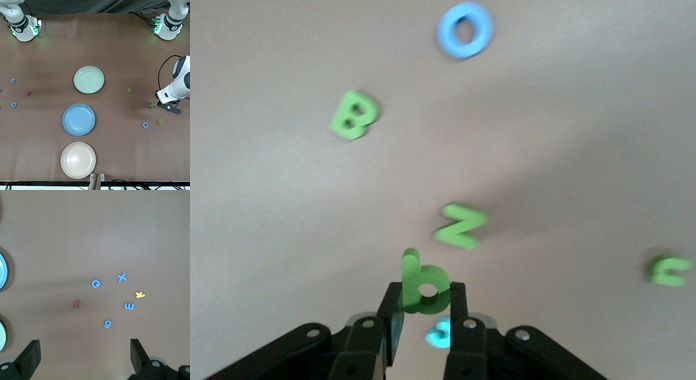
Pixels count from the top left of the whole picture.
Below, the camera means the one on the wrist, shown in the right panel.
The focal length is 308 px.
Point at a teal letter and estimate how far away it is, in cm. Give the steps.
Pixel: (439, 332)
Opposite edges: (438, 322), (438, 347)
Apparent size = 347 - 322 = 25 px
Physical size ≈ 2.1 cm
Depth = focal length * physical size / apparent size = 308 * 2.1 / 25 = 25.9 cm
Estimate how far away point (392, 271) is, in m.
0.248
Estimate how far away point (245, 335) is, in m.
0.261
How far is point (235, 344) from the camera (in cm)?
26.2
